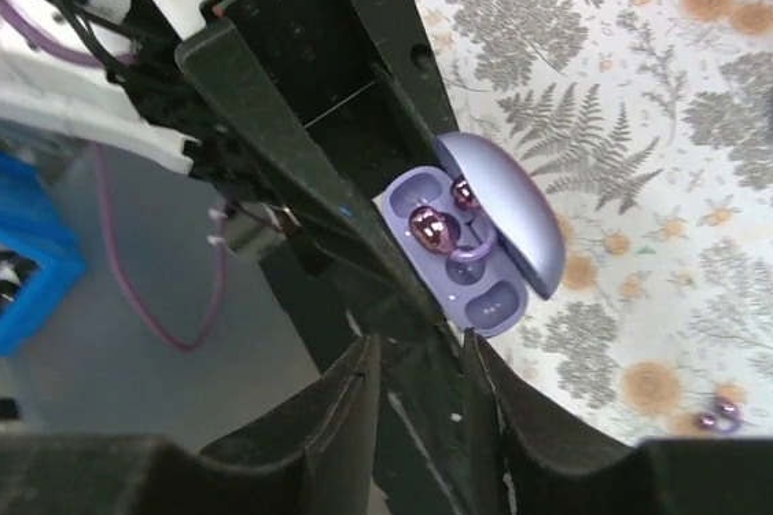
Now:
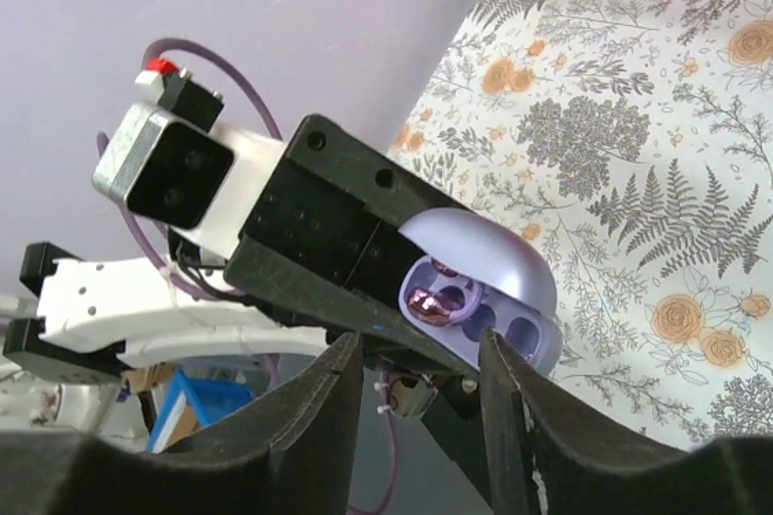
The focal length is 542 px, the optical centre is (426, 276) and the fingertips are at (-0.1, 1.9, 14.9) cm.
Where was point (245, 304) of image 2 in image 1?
[111, 79]
